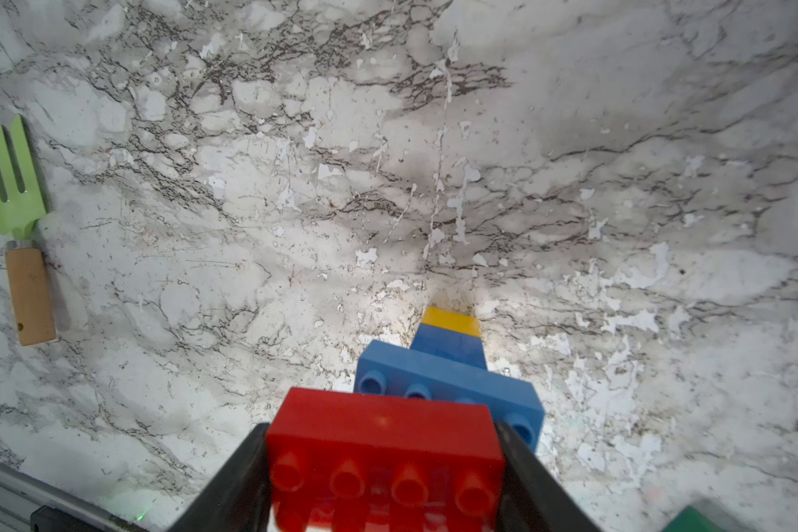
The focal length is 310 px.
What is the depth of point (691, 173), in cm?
15.9
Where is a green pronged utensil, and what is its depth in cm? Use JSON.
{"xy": [24, 262], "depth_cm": 27.2}
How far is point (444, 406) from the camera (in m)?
0.089
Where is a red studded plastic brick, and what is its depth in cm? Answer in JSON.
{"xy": [381, 465], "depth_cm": 7.7}
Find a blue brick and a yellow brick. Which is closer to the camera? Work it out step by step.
Blue brick: pixel (393, 371), depth ~ 11.7 cm
Yellow brick: pixel (445, 320), depth ~ 18.2 cm
Compare the depths: 11.7 < 18.2
Closer: blue brick
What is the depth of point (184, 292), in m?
0.251
